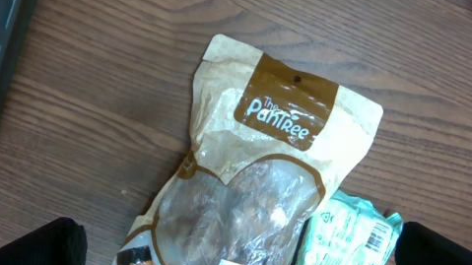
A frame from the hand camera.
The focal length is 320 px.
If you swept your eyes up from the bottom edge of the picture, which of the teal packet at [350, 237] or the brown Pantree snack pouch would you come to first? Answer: the teal packet
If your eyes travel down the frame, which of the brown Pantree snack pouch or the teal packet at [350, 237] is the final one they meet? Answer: the teal packet
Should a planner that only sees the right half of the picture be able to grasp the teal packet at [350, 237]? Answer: yes
